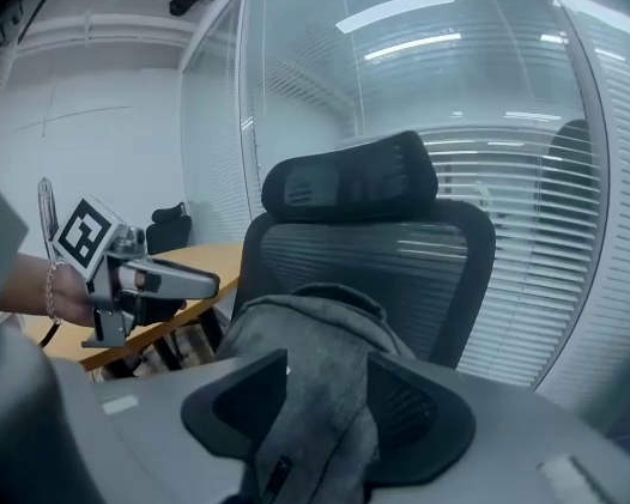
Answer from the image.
how much further back is the point at (173,175) compared to the point at (327,290)
(Unit: cm) Round it. Answer: 108 cm
The point at (278,220) vs the point at (490,262), which is nearer the lens? Answer: the point at (490,262)
I'm wondering how far the point at (173,175) is from the point at (327,290). (Unit: cm) Round it. Answer: 181 cm
How far does the camera sit from the point at (317,257) in cm? Round it. Answer: 35 cm
Depth to the point at (468,249), please. (Unit: cm) Round it. Answer: 21 cm
i need the depth for the point at (368,206)
(Unit: cm) Round it. Answer: 31 cm
Please determine how far apart the point at (317,257) and the point at (278,220) are. (Unit: cm) Round it. Answer: 15 cm
